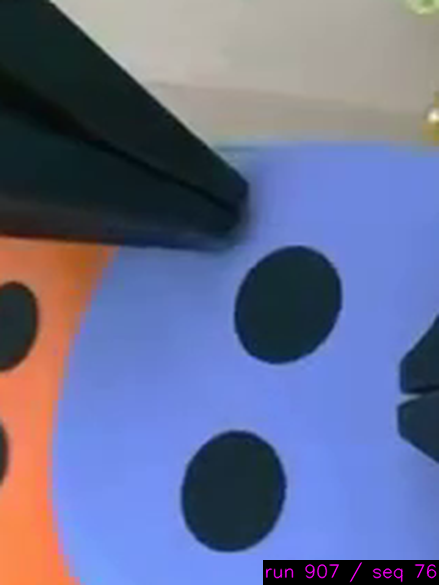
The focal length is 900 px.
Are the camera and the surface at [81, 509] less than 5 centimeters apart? no
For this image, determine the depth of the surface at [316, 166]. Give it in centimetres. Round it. Looks like 12 centimeters.
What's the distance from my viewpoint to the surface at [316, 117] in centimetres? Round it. Close to 24 centimeters.
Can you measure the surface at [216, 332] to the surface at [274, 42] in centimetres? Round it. It comes to 15 centimeters.
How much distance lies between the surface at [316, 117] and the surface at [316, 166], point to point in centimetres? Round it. 13 centimeters
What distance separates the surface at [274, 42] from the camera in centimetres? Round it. Maybe 25 centimeters.
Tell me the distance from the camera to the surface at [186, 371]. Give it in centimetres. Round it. It's about 12 centimeters away.
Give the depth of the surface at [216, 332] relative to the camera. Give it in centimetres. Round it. Close to 12 centimeters.
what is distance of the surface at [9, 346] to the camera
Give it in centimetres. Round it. The depth is 15 centimeters.
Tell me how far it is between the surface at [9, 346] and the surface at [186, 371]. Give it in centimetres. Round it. Close to 4 centimeters.
